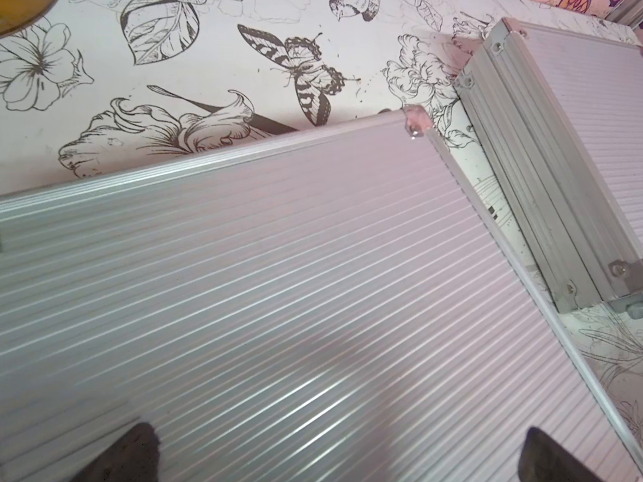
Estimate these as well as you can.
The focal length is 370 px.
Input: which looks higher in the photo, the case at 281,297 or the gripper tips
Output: In the photo, the case at 281,297 appears higher than the gripper tips.
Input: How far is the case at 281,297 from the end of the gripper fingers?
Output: Looks like 0.052 metres.
